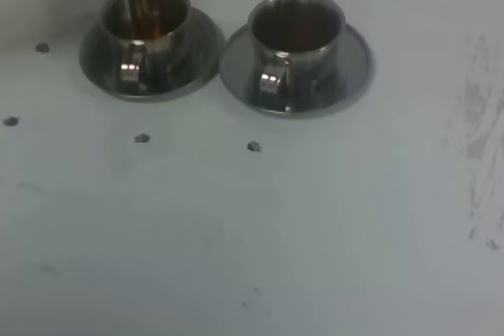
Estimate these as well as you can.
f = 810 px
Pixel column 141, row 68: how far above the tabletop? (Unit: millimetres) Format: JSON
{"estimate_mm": 19}
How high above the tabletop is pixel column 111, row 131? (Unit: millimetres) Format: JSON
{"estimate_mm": 0}
